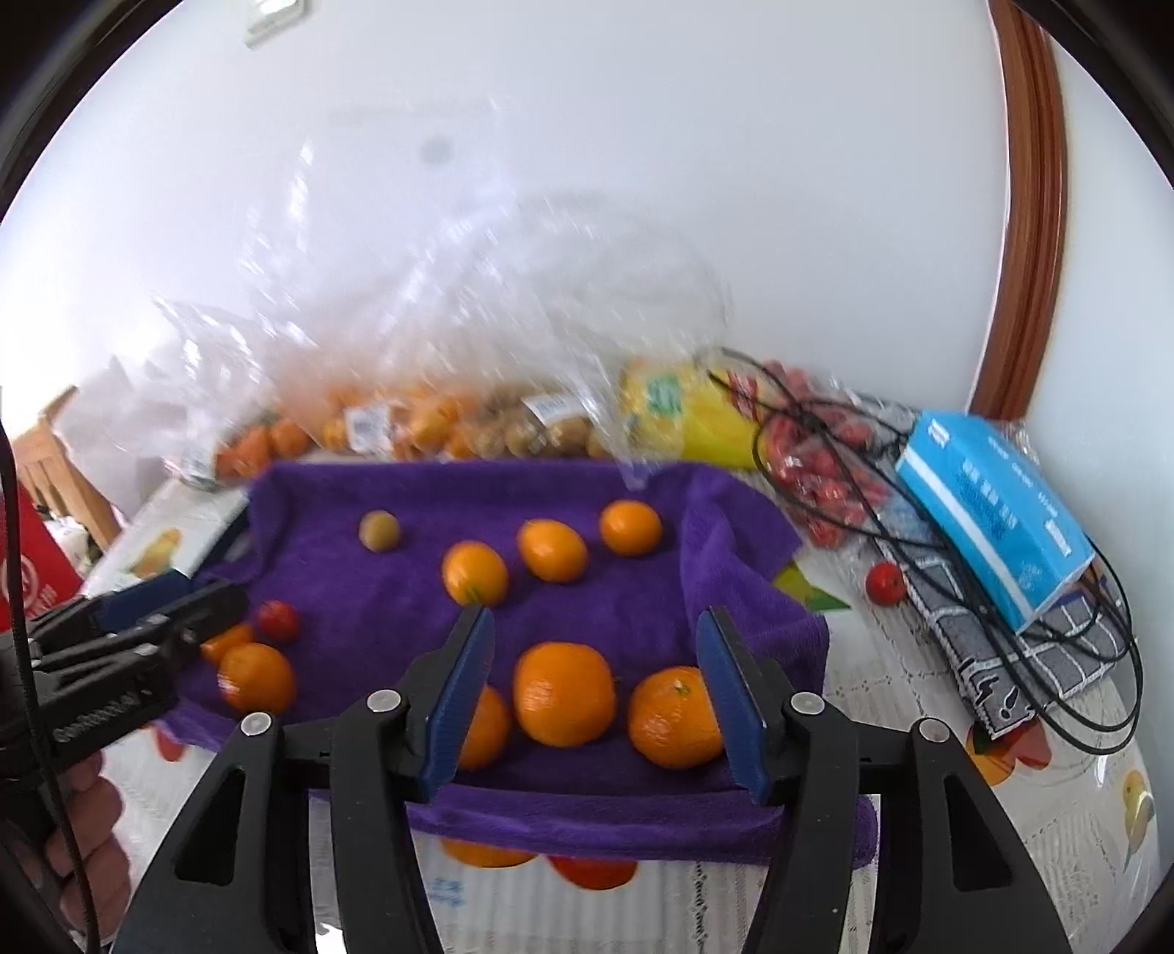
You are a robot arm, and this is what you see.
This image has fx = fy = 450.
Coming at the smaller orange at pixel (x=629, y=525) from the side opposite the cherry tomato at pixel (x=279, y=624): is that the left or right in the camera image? right
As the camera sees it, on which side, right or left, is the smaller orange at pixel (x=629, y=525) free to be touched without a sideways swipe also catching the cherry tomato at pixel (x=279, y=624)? right
